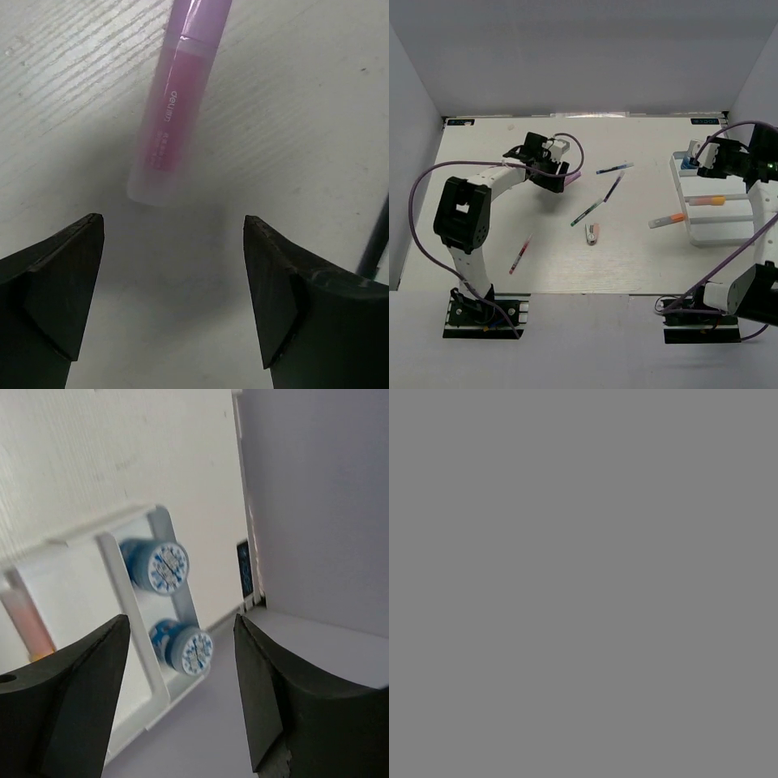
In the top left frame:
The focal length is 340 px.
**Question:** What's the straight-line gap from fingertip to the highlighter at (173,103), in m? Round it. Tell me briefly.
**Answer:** Distance from the claw tips to the highlighter at (173,103) is estimated at 0.05 meters.

